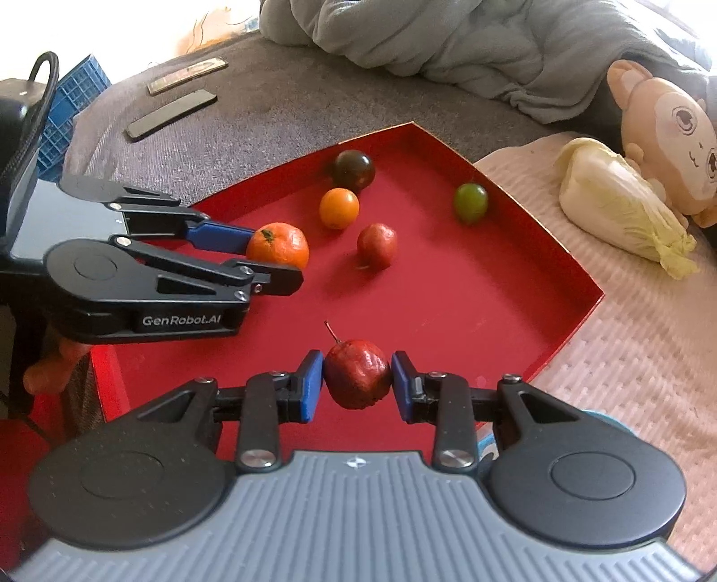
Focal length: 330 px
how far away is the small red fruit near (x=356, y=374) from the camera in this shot The small red fruit near (x=356, y=374) sits about 13.1 centimeters away.
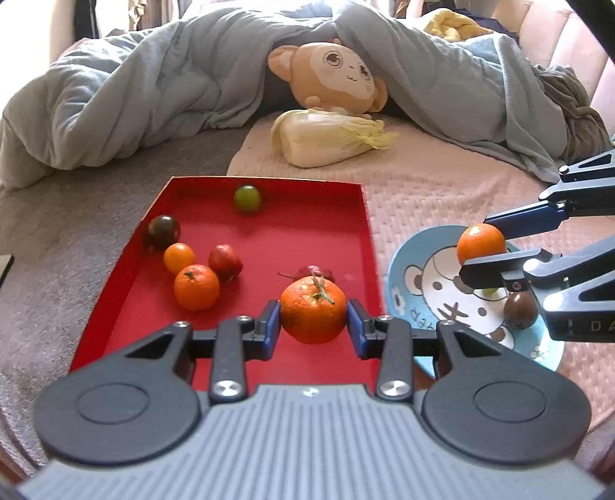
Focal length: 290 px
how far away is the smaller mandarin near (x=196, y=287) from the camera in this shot The smaller mandarin near (x=196, y=287) sits about 21.8 centimeters away.
